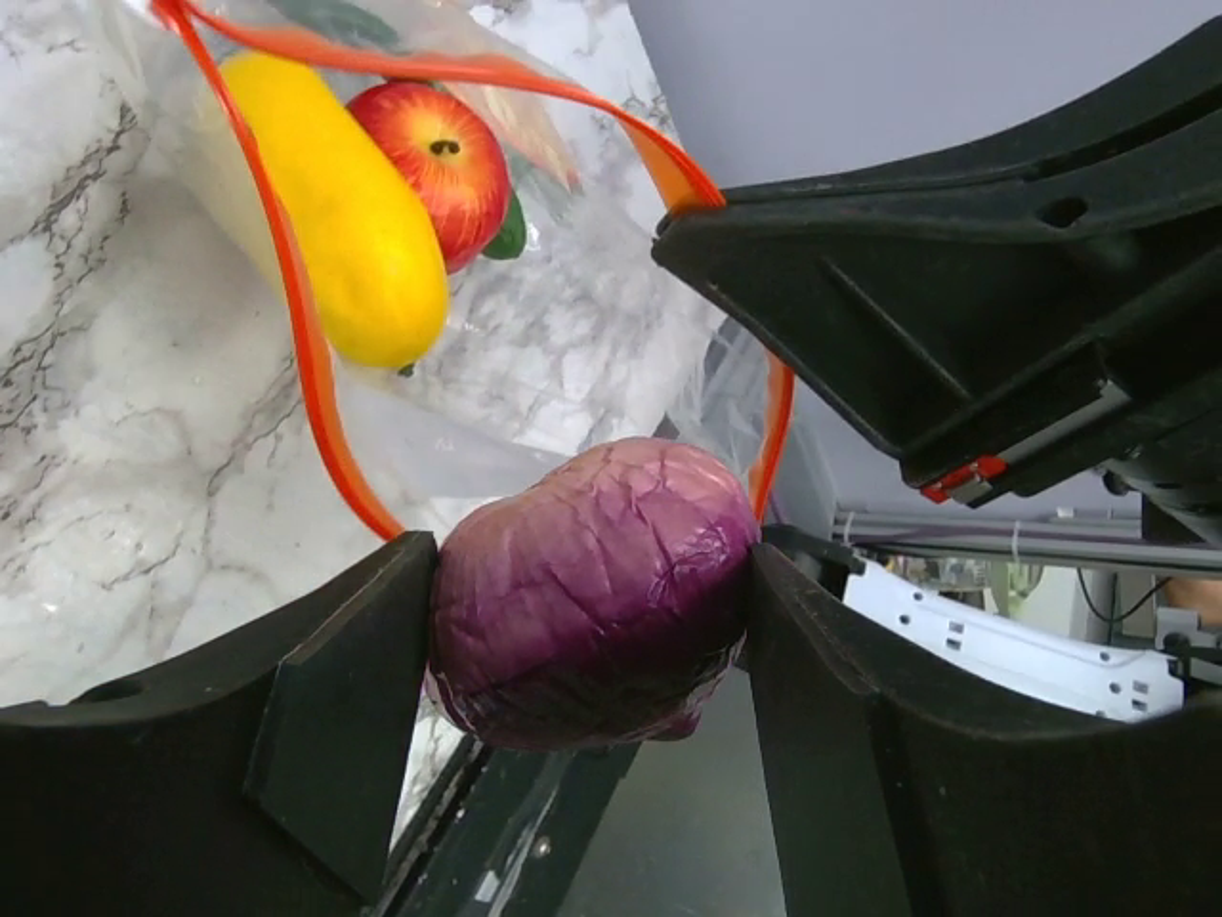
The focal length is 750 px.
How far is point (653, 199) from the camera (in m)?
0.550
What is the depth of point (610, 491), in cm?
13.2
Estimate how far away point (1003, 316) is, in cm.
16.4
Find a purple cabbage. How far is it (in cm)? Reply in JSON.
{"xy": [589, 589], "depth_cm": 12.3}
